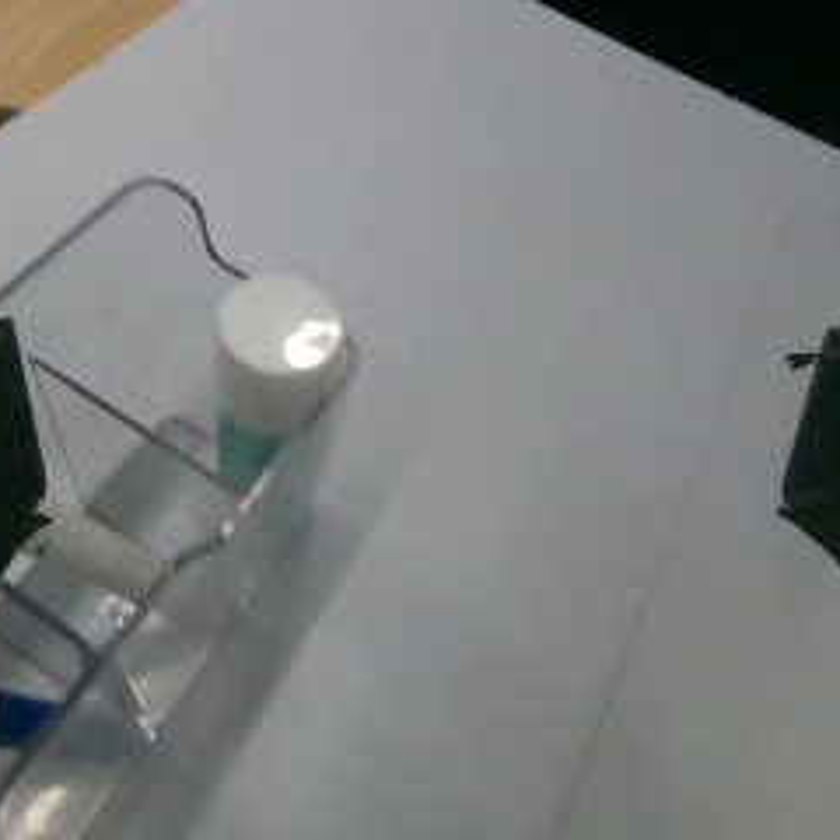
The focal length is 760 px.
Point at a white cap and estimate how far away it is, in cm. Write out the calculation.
Pixel: (281, 341)
Edges: (280, 278), (280, 432)
Apparent size = 432 − 278 = 154 px
Real size ≈ 3.3 cm
Depth = focal length × real size / apparent size = 760 × 3.3 / 154 = 16.3 cm
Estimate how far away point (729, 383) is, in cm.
29.7
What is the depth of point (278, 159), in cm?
32.0
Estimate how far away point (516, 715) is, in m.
0.220
